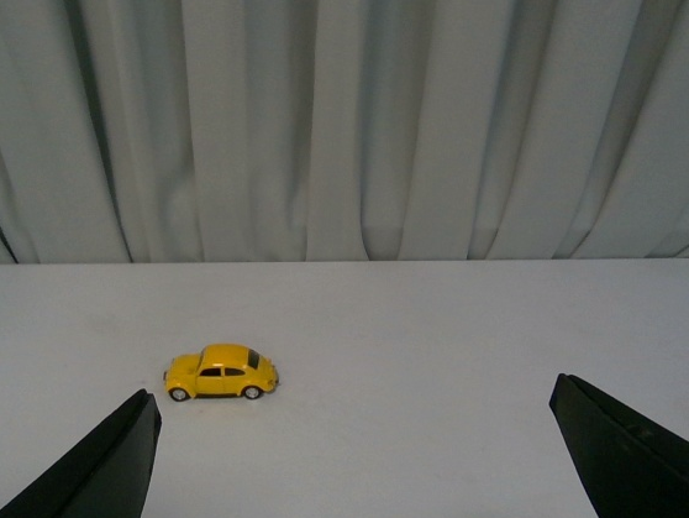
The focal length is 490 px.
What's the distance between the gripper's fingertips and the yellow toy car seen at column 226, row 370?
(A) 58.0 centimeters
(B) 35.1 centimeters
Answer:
B
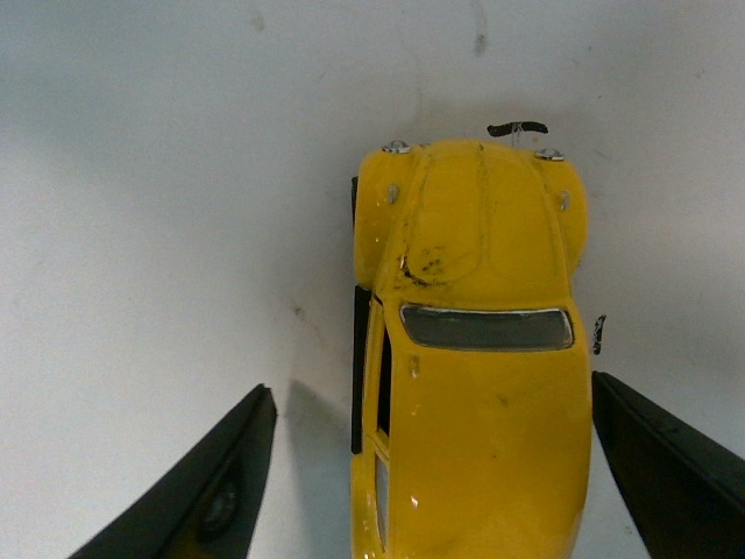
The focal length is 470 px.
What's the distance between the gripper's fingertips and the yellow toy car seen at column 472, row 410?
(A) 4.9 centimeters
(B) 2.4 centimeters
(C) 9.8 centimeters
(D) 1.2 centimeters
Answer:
B
